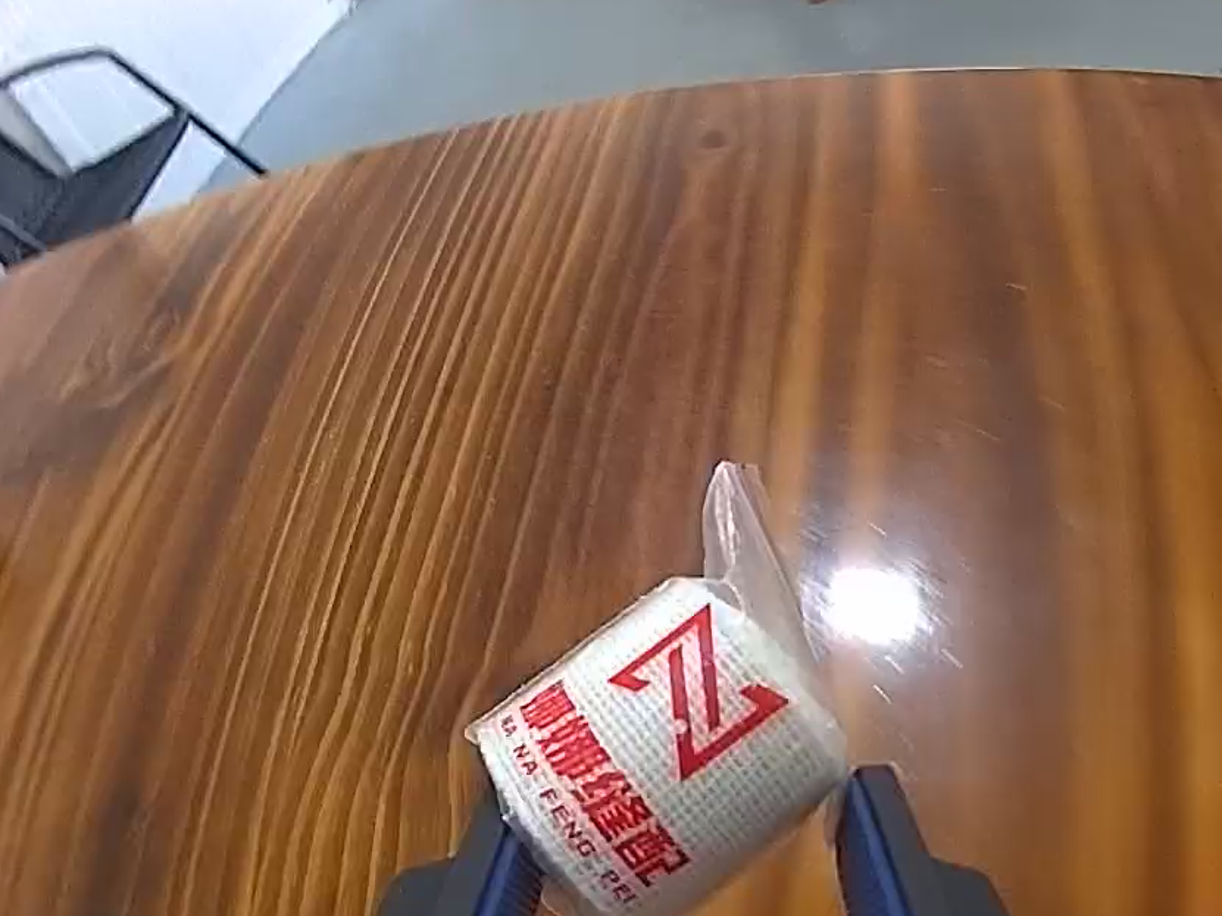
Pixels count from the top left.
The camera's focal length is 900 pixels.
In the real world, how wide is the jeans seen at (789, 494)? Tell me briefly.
I can't see the jeans here.

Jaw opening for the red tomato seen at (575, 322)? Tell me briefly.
I don't see the red tomato anywhere in the frame.

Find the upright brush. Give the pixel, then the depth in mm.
I don't see any upright brush in this image.

